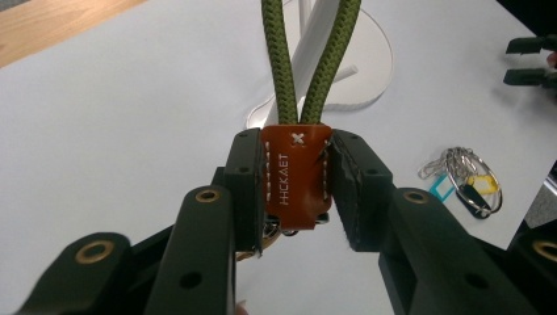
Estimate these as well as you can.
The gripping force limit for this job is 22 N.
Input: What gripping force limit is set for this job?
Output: 22 N
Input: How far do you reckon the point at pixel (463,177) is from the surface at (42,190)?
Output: About 17.4 inches.
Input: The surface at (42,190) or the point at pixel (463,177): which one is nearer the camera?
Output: The surface at (42,190).
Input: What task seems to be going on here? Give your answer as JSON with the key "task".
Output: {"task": "handling a corded leather tag near a white stand, possibly to hang it up or take it off"}
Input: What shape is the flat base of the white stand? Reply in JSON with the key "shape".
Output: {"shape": "round"}
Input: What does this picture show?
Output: A black two-fingered gripper holds a brown leather tag attached to a green cord above a white surface, with a white stand and a bunch of metal rings and colored tags nearby.
